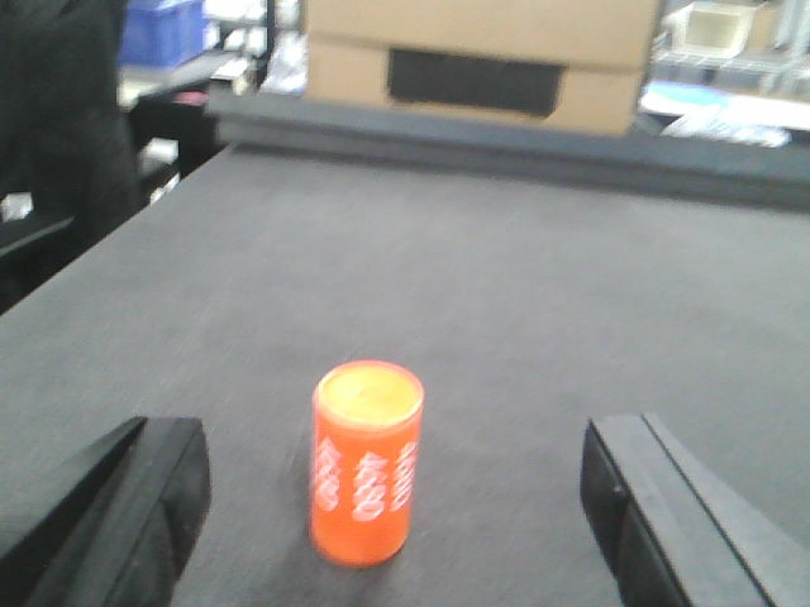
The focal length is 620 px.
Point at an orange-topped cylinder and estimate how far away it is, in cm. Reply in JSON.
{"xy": [367, 401], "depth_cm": 26.1}
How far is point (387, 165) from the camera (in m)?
0.869
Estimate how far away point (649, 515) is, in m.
0.085
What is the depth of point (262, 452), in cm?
34.2
